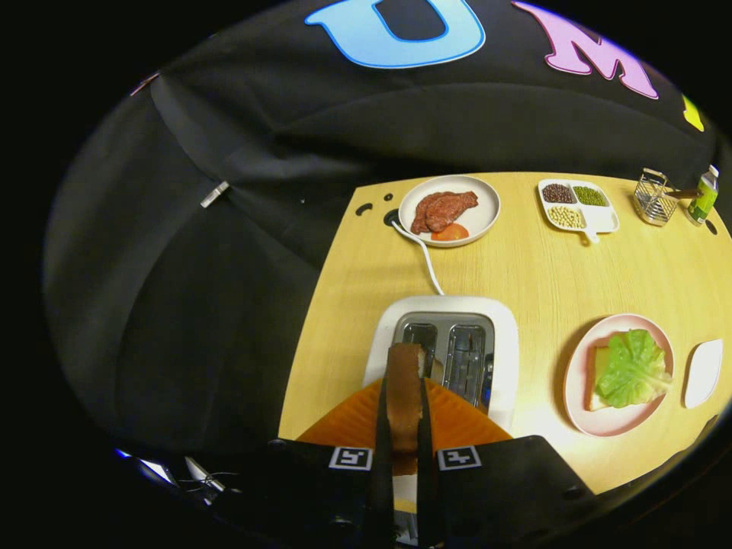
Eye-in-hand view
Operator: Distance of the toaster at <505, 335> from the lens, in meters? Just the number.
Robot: 0.163
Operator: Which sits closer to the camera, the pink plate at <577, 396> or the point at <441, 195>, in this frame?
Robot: pink plate at <577, 396>
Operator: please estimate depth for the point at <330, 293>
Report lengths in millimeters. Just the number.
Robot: 491
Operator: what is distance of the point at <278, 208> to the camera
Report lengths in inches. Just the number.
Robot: 30.2
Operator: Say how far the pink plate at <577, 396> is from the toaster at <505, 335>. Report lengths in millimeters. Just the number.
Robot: 204
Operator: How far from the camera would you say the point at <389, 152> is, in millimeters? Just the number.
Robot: 559
